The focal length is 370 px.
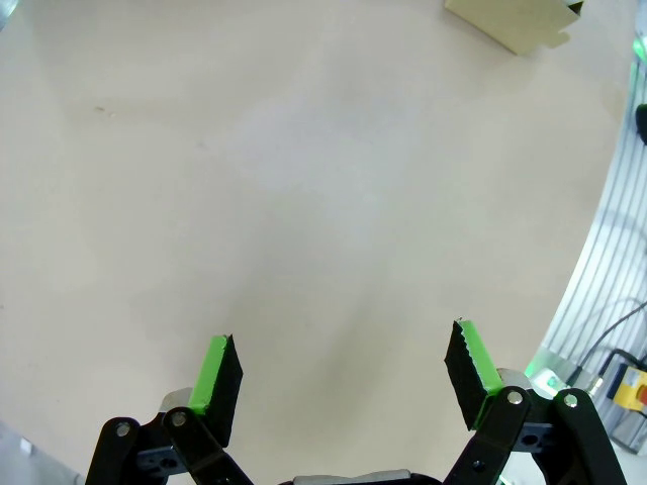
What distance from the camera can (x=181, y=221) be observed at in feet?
0.831

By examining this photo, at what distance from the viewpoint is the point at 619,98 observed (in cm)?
29.2

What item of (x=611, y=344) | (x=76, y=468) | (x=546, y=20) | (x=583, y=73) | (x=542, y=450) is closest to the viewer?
(x=542, y=450)

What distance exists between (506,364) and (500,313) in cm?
5.3

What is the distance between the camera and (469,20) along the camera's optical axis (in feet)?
0.843

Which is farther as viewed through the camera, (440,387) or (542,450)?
(440,387)

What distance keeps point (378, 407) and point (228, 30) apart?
32.7 centimetres

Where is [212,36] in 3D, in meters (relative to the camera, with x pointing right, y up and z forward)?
(-0.085, 0.163, 0.242)

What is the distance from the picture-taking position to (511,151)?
0.914 feet

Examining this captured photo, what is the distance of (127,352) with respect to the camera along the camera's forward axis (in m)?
0.256

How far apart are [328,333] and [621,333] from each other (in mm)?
577

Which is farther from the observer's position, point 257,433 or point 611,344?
point 611,344

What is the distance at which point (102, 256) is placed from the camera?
0.812ft

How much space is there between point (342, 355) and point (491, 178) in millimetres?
188

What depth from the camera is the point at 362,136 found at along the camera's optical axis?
263 mm

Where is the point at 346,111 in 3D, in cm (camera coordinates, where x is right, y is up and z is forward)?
(1.7, 10.1, 26.0)

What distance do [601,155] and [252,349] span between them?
382mm

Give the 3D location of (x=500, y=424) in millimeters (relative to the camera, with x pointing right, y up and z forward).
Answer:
(45, -45, 78)

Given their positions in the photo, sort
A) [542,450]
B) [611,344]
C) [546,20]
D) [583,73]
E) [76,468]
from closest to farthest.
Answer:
[542,450] → [546,20] → [76,468] → [583,73] → [611,344]

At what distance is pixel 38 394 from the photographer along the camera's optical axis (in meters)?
0.248

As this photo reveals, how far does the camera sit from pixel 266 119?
0.253 metres

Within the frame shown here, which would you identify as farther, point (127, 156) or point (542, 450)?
point (127, 156)

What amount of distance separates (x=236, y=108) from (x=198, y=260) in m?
0.114
